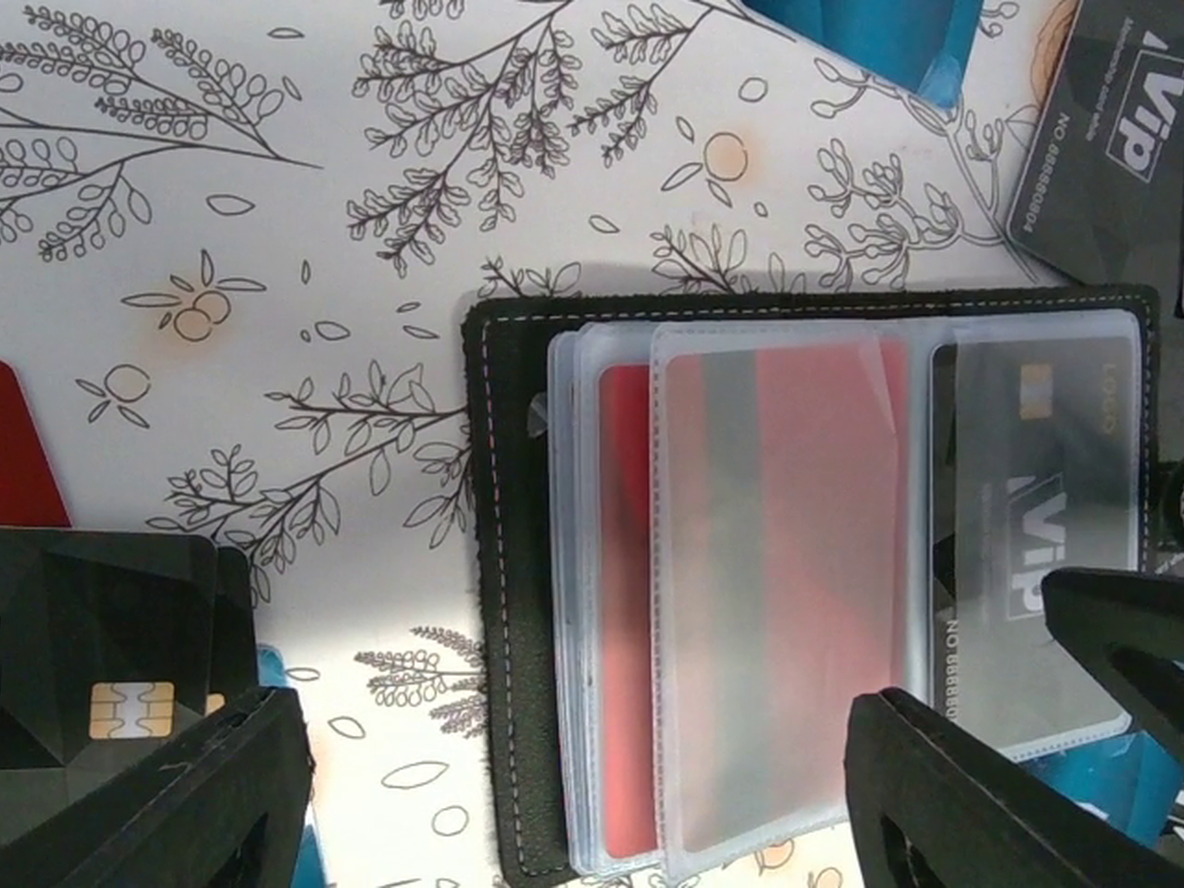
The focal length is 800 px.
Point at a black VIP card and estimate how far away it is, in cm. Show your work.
Location: (1033, 507)
Edges: (1036, 341), (1036, 752)
Apparent size = 752 - 341 = 411 px
Actual size: about 8.8 cm
Depth = focal length * actual size / apparent size = 800 * 8.8 / 411 = 17.1 cm
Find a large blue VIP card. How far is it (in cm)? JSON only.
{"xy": [907, 37], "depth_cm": 15.7}
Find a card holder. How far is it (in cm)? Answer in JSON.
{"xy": [511, 324], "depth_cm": 13.5}
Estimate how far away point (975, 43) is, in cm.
16.3
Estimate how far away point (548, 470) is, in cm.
13.5
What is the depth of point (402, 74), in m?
0.127
